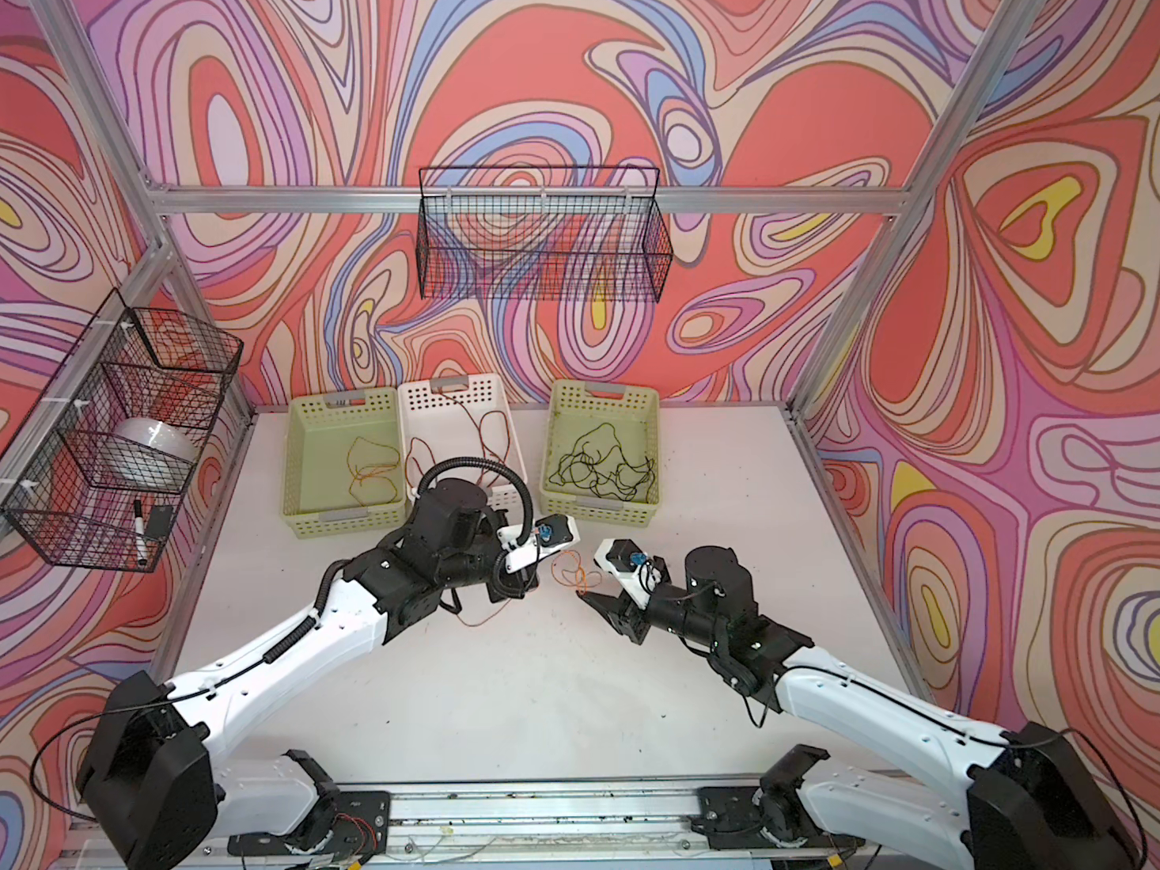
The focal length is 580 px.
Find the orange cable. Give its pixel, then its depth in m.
(375, 476), 1.097 m
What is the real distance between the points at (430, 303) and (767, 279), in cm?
62.8
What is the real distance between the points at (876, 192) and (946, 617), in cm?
67.6
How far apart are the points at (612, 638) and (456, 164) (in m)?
0.785
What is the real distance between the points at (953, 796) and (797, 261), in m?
0.884
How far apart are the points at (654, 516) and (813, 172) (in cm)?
61.4
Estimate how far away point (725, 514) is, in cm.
107.2
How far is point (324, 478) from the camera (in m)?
1.098
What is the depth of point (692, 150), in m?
0.906
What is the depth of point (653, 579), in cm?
73.7
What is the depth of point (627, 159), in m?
0.919
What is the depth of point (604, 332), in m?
1.159
